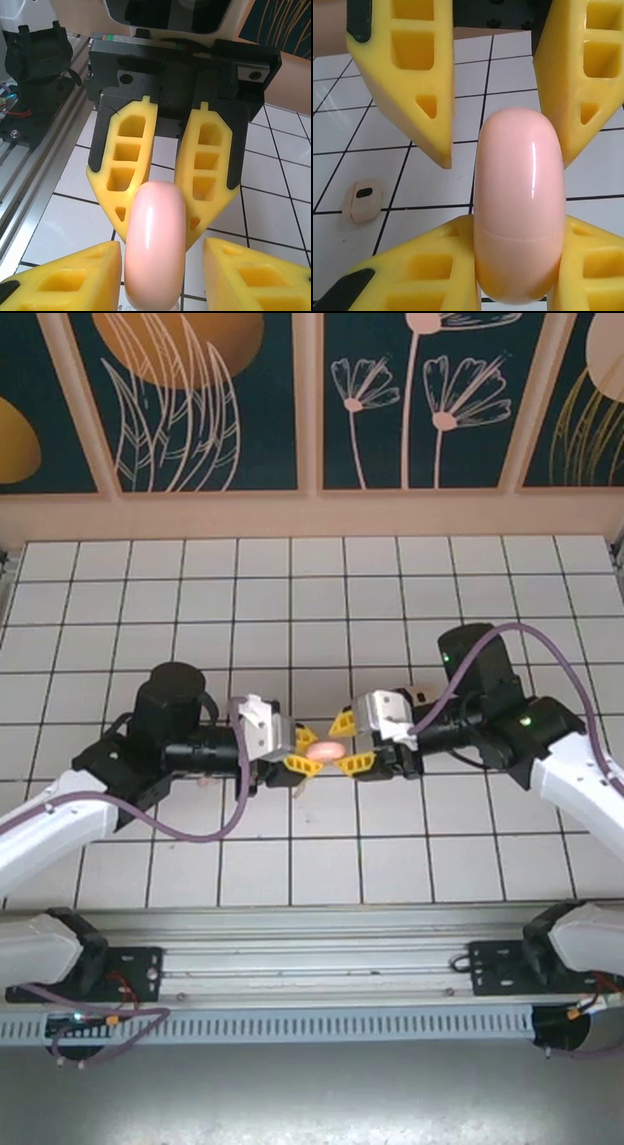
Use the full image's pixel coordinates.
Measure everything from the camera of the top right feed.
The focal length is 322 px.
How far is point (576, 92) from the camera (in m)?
0.09
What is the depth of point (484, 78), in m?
0.54
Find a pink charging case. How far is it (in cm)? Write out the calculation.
Position in the image: (519, 197)
Edge pixels: (475, 205), (565, 205)
Size in the image = 565 − 475 = 90 px
Actual size ≈ 1.9 cm
Distance = focal length × actual size / size in the image = 322 × 1.9 / 90 = 6.8 cm
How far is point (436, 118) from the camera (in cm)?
8.1
